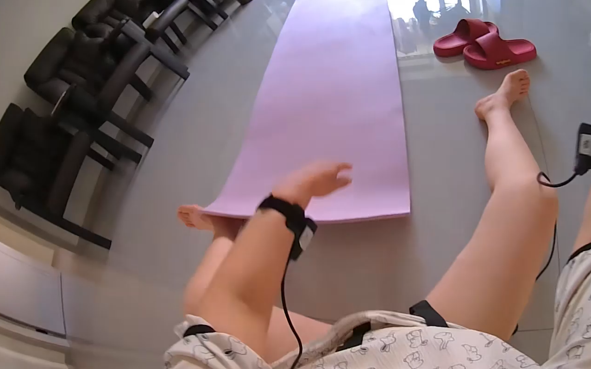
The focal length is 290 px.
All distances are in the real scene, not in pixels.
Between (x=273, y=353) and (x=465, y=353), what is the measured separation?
14.25 inches

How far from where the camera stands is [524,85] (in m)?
0.565

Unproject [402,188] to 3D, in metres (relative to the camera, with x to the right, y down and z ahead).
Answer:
(0.253, 0.009, 0.640)

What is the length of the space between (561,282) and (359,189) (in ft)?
1.603

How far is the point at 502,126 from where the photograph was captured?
522 mm

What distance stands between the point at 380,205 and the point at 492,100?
0.432 m

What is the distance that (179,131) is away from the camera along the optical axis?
160.0 cm

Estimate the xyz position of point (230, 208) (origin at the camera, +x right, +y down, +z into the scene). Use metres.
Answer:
(-0.180, 0.064, 0.766)

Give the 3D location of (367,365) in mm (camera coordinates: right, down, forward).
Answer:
(77, 215, 280)

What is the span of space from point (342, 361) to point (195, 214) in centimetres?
67.7

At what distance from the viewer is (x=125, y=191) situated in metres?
1.591

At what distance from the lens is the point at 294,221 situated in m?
0.374

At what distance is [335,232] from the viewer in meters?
0.637

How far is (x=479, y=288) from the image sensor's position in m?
0.348

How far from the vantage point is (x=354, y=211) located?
0.632m

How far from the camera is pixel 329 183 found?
0.442 meters
